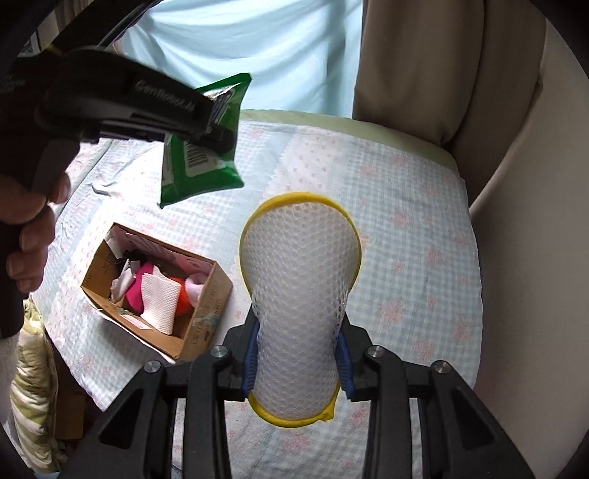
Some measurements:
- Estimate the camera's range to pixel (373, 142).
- 54.5 cm
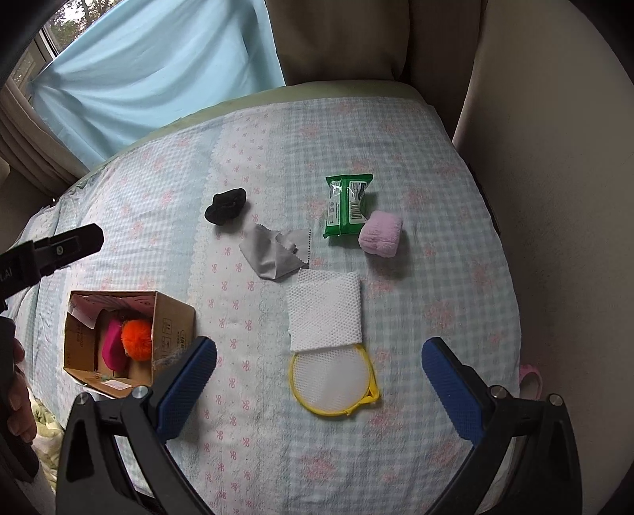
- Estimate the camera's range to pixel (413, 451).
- 22.0 cm
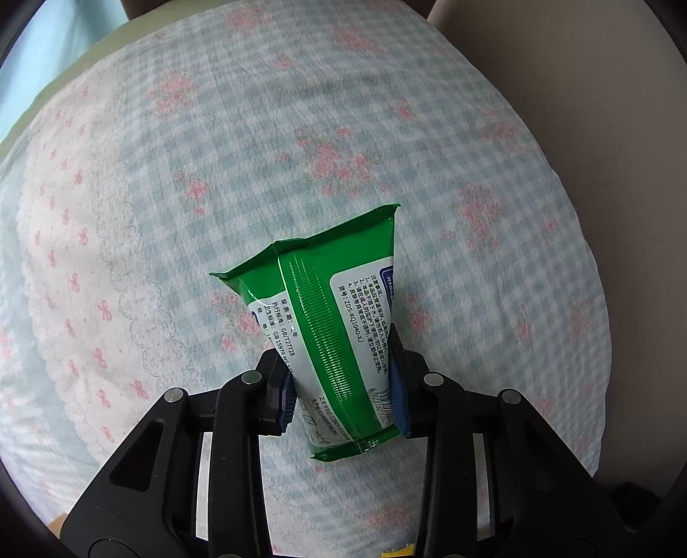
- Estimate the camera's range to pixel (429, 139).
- 18.3 cm
